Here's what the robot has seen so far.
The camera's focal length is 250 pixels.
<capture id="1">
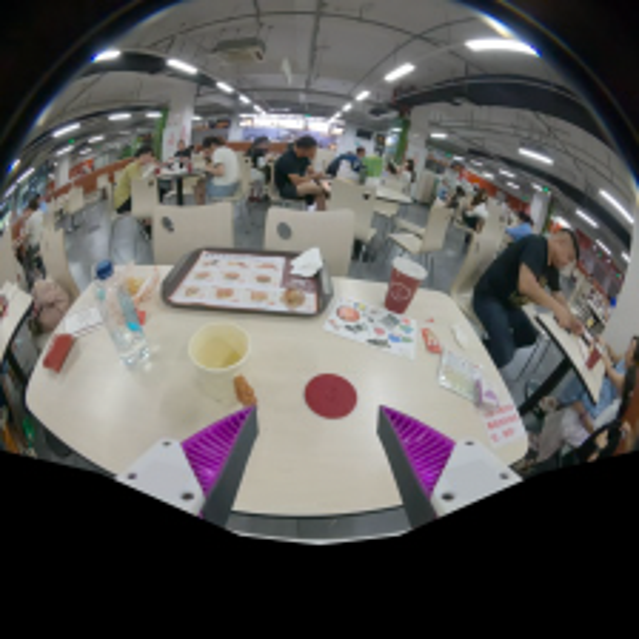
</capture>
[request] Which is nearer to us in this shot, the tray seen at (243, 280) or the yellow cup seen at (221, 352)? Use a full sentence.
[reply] Of the yellow cup seen at (221, 352) and the tray seen at (243, 280), the one nearer the lens is the yellow cup.
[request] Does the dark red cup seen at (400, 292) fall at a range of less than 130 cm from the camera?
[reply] yes
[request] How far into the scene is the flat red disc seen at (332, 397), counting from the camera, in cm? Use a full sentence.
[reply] The flat red disc seen at (332, 397) appears at a camera distance of 40.7 cm.
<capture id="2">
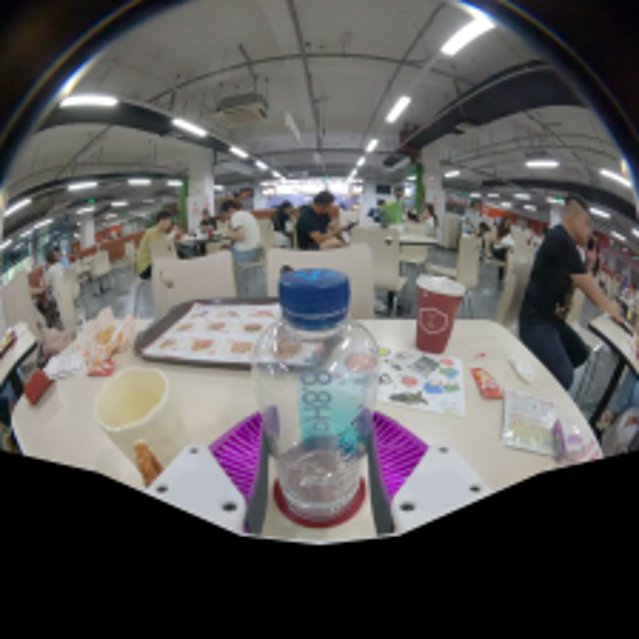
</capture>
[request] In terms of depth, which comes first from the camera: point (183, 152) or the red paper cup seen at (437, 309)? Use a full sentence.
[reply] Of the two, point (183, 152) and the red paper cup seen at (437, 309), the one nearest the camera is the red paper cup seen at (437, 309).
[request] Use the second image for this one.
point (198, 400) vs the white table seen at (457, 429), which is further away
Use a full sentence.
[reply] Out of point (198, 400) and the white table seen at (457, 429), the one further from the camera is point (198, 400).
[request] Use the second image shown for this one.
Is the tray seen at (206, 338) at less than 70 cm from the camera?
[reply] yes
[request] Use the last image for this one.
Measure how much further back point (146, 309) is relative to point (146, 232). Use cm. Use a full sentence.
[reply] The range offset of point (146, 309) beyond point (146, 232) is 46.3 cm.
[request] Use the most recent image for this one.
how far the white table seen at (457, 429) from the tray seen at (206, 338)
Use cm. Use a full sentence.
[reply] Going straight from the white table seen at (457, 429) to the tray seen at (206, 338) covers 46.6 cm.
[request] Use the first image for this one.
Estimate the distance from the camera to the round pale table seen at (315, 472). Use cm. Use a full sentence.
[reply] Seen from the camera, the round pale table seen at (315, 472) lies at a depth of 30.2 cm.
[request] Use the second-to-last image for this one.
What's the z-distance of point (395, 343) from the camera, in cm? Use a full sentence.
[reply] Relative to the camera, point (395, 343) sits at a depth of 53.8 cm.
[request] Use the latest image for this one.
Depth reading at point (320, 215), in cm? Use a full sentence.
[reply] The estimated depth of point (320, 215) from the camera is 248.3 cm.
